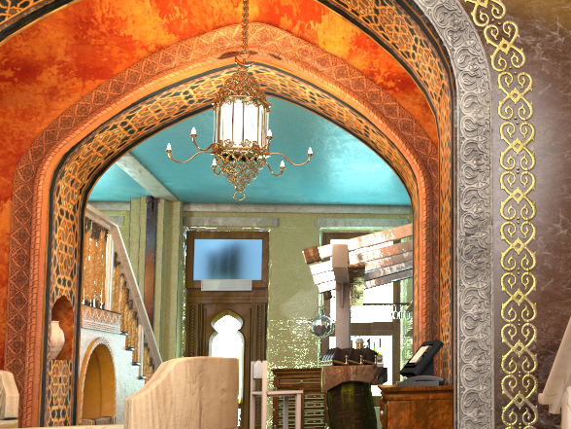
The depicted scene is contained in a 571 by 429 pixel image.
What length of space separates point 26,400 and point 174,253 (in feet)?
26.0

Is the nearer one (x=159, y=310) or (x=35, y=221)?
(x=35, y=221)

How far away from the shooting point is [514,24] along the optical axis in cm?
565

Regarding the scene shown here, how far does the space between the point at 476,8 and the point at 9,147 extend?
519cm

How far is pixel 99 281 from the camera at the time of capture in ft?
36.1

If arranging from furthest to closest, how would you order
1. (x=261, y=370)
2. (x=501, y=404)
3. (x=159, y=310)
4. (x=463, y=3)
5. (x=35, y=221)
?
1. (x=159, y=310)
2. (x=261, y=370)
3. (x=35, y=221)
4. (x=463, y=3)
5. (x=501, y=404)

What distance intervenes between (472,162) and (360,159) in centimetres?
776

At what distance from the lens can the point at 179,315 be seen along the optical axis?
16425mm

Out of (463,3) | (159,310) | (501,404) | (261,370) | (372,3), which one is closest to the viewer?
(501,404)

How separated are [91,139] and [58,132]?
0.36 metres

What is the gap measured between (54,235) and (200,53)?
7.50 ft

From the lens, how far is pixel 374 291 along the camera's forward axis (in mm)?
16441

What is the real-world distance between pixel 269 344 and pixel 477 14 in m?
11.4

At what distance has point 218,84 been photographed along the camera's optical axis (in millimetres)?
9635

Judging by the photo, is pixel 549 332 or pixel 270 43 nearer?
pixel 549 332

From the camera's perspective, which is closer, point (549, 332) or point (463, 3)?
point (549, 332)

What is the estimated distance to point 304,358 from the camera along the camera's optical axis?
53.1ft

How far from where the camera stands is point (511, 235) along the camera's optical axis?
212 inches

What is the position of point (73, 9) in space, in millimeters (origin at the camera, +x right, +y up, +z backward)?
(-1979, 1944, -9135)

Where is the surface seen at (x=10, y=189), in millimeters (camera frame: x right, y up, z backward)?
(-2532, 204, -9048)

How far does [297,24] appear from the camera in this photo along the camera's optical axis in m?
8.97

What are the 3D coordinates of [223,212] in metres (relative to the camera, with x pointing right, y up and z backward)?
(-1.13, 0.02, -16.85)

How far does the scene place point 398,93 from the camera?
8.95 metres
